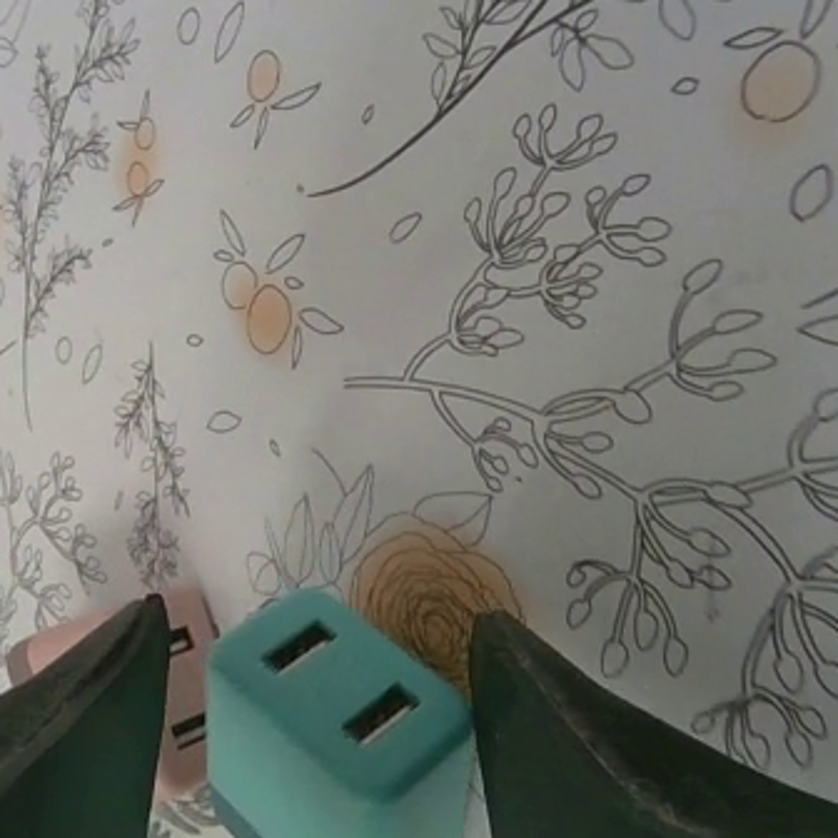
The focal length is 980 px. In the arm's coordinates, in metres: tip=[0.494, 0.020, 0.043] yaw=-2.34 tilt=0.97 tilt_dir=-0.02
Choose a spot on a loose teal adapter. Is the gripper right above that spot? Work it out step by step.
Loose teal adapter: at (337, 759)
Going straight down, the gripper lands at: (344, 621)
Offset right in the picture ≈ 0.013 m
Offset up in the picture ≈ -0.012 m
Picture right, in the arm's axes = (cos(yaw), sin(yaw)) = (cos(-2.34), sin(-2.34)) = (-0.696, -0.718)
Picture up, in the arm's axes = (-sin(yaw), cos(yaw)) = (0.718, -0.696)
Move = offset right * picture right + offset up * picture up = 0.013 * (-0.696, -0.718) + (-0.012) * (0.718, -0.696) = (-0.018, -0.001) m
Target = tip + move = (0.494, 0.020) + (-0.018, -0.001) = (0.476, 0.019) m
Length of the move = sqrt((-0.018)^2 + (-0.001)^2) = 0.018 m
Lined up (within 0.02 m)? 0.018 < 0.02, so yes
